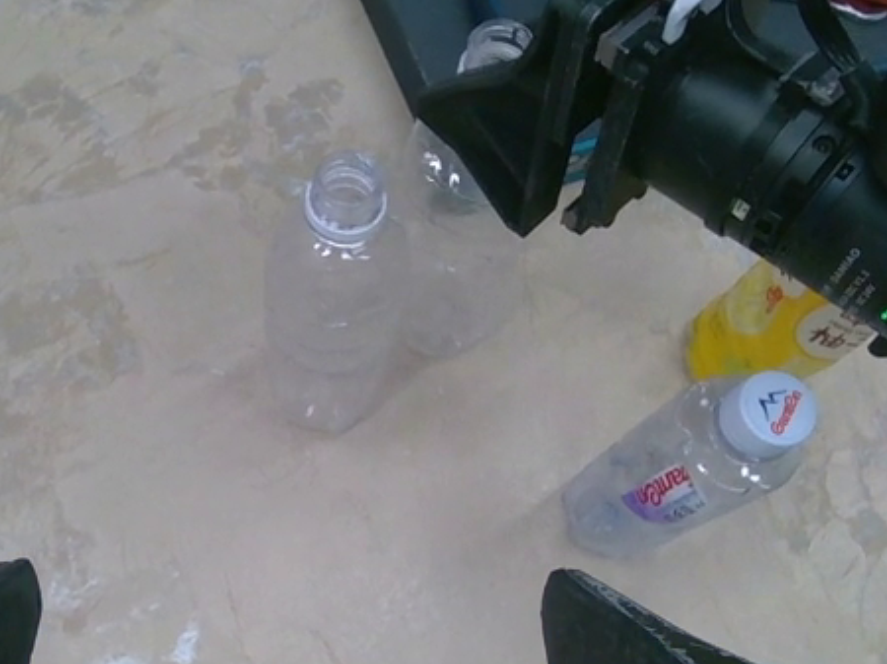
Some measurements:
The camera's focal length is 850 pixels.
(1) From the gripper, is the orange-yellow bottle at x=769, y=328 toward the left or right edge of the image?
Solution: right
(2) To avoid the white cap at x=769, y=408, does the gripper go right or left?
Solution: left
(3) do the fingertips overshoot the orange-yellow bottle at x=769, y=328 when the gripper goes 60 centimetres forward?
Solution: yes
